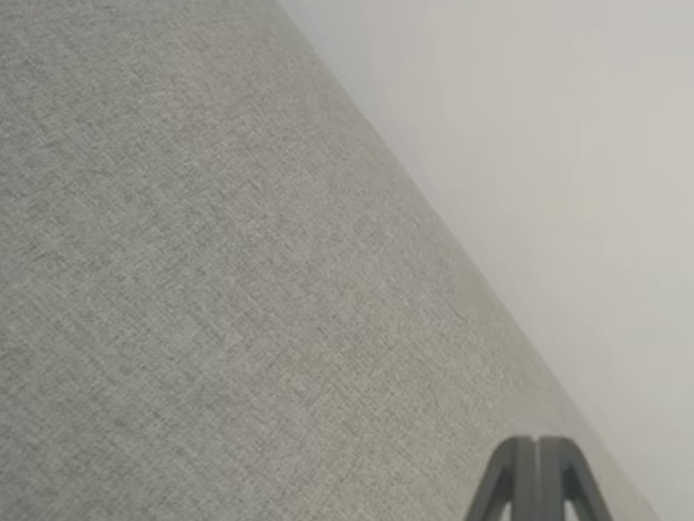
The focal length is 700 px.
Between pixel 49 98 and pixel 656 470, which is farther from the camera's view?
pixel 656 470

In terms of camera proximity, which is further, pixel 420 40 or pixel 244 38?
pixel 420 40

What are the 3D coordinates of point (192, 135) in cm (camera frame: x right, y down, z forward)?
(-5.7, -4.7, 31.2)

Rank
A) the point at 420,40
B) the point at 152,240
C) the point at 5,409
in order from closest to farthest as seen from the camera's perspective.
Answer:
the point at 5,409
the point at 152,240
the point at 420,40

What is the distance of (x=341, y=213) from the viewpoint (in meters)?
0.368

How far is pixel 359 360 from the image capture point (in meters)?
0.298

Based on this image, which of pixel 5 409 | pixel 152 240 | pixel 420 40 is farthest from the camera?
pixel 420 40

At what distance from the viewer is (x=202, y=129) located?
1.047ft

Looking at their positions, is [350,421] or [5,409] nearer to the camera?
[5,409]

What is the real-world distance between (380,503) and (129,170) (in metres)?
0.142

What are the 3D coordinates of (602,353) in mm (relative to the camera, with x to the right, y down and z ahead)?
(235, 83, 627)

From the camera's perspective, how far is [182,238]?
0.879 ft

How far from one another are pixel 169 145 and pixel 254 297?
65mm

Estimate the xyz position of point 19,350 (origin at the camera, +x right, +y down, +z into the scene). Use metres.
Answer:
(-0.080, 0.024, 0.201)

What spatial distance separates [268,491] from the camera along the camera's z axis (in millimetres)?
224

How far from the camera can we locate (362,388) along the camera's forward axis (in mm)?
288

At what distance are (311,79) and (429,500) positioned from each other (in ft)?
0.865

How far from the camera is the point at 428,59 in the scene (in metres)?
0.599

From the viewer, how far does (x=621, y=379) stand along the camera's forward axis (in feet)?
2.061

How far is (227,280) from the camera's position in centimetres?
27.0

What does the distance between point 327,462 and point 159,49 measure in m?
0.188

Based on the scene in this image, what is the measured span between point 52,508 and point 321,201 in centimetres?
20.6

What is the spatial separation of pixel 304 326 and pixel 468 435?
0.098 m
